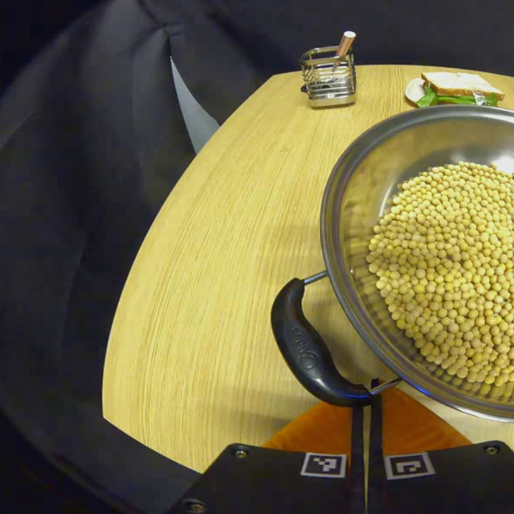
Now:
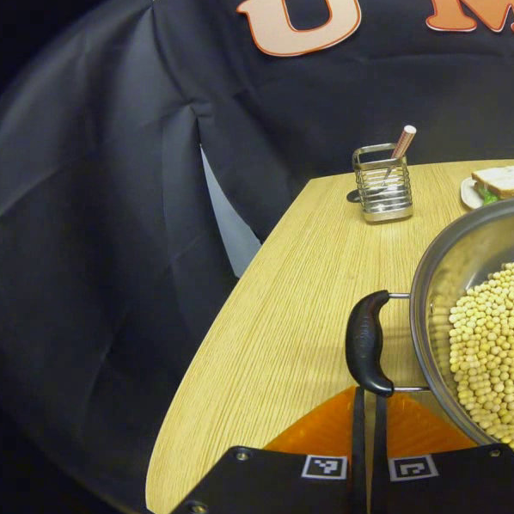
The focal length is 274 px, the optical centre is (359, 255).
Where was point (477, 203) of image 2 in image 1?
[419, 98]
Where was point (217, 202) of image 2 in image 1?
[183, 99]
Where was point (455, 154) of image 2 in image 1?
[415, 60]
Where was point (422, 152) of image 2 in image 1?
[381, 56]
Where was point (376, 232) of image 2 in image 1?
[317, 115]
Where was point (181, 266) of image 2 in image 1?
[149, 164]
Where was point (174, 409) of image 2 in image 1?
[132, 269]
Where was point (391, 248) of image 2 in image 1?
[327, 127]
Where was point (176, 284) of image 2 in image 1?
[144, 182]
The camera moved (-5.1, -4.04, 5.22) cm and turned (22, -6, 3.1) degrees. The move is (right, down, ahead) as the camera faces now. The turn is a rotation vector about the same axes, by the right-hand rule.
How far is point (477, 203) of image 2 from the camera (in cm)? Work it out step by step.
Match in image 1: (419, 98)
Lens distortion: too large to triangulate
Depth by eye: about 36.7 cm
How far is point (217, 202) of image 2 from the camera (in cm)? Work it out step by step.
Match in image 1: (183, 99)
Lens distortion: too large to triangulate
Depth by eye: about 66.6 cm
